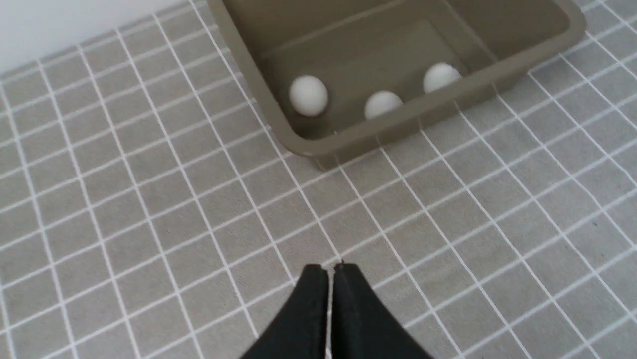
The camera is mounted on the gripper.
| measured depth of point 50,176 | 44.3 centimeters |
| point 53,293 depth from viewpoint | 39.1 centimeters |
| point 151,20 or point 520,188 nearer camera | point 520,188 |
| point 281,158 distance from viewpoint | 44.7 centimeters |
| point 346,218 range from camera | 41.7 centimeters |
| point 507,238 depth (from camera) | 40.6 centimeters |
